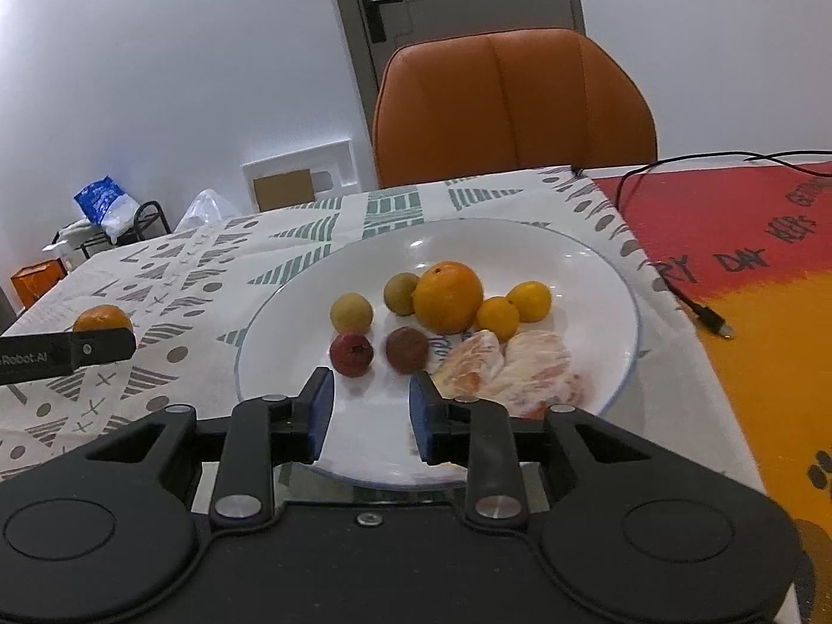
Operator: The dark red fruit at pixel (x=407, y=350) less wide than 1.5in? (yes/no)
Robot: Yes
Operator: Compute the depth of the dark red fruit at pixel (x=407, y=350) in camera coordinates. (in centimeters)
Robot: 23cm
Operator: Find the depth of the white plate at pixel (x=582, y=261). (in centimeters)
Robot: 23cm
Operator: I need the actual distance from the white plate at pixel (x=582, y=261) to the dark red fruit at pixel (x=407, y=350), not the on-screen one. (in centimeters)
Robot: 11cm
